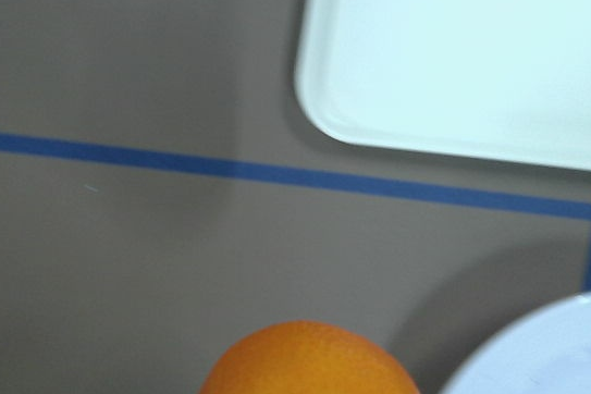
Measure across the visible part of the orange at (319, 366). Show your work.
Actual span ≈ 5.6 cm
Edge pixels: (213, 366), (402, 366)
Span in pixels = 402 - 213 = 189 px
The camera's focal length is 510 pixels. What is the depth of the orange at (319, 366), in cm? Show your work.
Depth = focal length × actual span / span in pixels = 510 × 5.6 / 189 = 15.1 cm
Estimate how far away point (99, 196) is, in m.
0.278
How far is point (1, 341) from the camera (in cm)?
27.8
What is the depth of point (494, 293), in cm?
29.2
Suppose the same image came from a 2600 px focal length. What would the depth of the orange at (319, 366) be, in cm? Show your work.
Depth = focal length × actual span / span in pixels = 2600 × 5.6 / 189 = 77.0 cm
